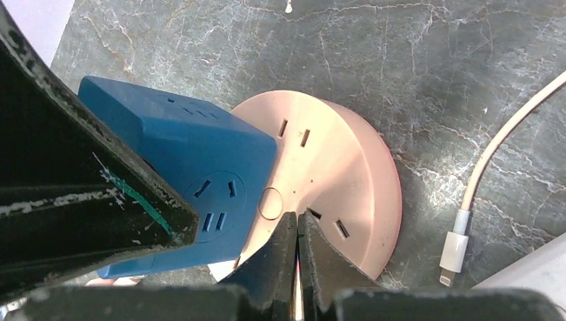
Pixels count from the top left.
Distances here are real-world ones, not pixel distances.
the point at (34, 71) distance from the point at (231, 170): 8 cm
depth of the cube located at (189, 163): 13 cm
distance from camera to the point at (231, 170): 15 cm
the cube located at (189, 163)–the point at (116, 315) distance: 10 cm
depth to the point at (22, 150): 9 cm
the point at (286, 185) depth: 16 cm
the point at (34, 71) depth value: 8 cm
how much farther the point at (222, 58) is than the point at (172, 199): 11 cm
